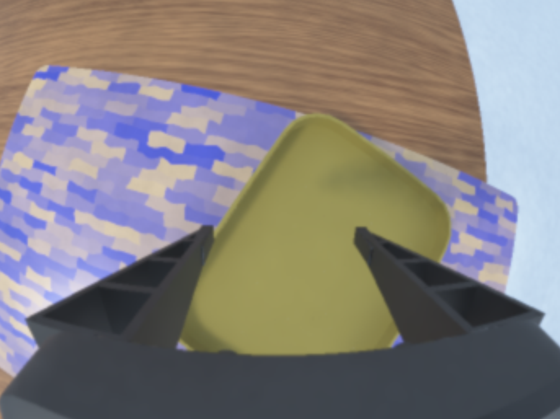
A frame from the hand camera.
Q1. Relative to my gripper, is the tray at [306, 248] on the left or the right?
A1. Confirmed: right.

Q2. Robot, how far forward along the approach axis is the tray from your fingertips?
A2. Still 9.3 cm.

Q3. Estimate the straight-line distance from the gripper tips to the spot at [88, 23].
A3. Estimated at 37.4 cm.

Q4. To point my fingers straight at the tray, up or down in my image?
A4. Down, in its own frame.

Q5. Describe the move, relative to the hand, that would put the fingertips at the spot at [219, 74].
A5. 6.1 cm to the left, 11.4 cm up and 15.8 cm forward in the hand's frame.

